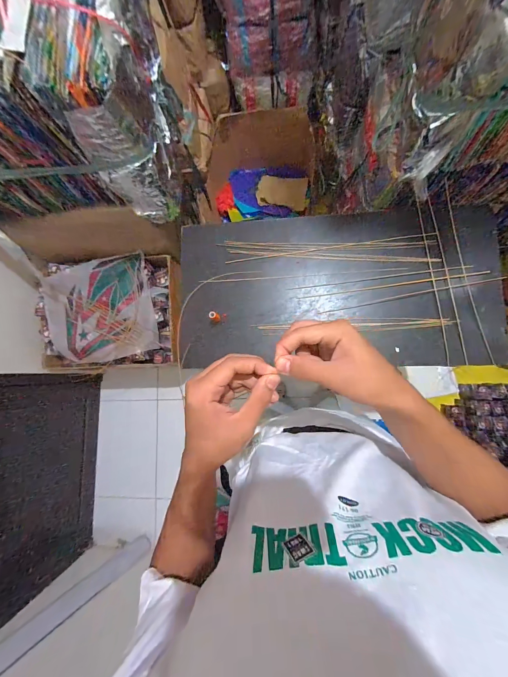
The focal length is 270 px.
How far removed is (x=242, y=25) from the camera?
107.2cm

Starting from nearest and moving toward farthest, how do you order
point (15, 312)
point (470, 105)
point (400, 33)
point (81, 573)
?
point (470, 105), point (400, 33), point (15, 312), point (81, 573)

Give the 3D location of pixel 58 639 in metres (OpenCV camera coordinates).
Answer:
(-0.795, 1.226, 1.105)

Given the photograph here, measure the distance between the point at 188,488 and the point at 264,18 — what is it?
1597 mm

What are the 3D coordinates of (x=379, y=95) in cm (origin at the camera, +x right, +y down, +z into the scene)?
(37.7, -73.1, 81.8)

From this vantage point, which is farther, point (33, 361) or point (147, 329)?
point (33, 361)

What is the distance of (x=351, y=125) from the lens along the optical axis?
3.313ft

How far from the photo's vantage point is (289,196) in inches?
54.69

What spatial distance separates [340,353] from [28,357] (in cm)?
133.3

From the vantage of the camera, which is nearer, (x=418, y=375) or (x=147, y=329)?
(x=147, y=329)

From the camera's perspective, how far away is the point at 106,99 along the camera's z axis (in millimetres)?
507

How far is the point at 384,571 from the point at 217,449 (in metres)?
0.160

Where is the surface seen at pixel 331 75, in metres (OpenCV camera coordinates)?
(0.317, -1.084, 1.117)

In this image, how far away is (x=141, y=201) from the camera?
78.7cm

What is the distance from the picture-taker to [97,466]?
57.32 inches

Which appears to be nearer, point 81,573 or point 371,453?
point 371,453

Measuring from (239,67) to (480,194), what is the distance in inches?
45.06

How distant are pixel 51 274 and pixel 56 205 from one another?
1.230 feet

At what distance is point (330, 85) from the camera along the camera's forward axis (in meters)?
1.140

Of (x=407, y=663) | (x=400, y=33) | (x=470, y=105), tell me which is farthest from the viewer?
(x=400, y=33)

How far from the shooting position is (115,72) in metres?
0.502

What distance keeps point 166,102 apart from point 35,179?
39.3 cm

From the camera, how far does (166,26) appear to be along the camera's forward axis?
0.823 meters
